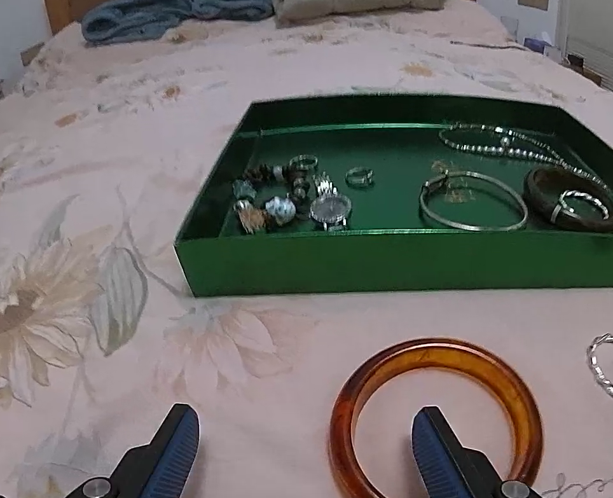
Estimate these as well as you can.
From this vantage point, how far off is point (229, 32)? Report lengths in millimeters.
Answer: about 1093 millimeters
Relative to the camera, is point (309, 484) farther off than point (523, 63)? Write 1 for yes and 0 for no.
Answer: 0
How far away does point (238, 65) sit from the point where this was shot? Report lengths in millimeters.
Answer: about 647 millimeters
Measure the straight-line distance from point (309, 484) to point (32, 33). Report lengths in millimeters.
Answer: about 2220 millimeters
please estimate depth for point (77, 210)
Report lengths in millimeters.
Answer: about 270 millimeters
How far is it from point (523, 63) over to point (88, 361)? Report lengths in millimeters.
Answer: about 864 millimeters
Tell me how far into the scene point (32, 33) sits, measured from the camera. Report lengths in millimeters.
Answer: about 1383 millimeters
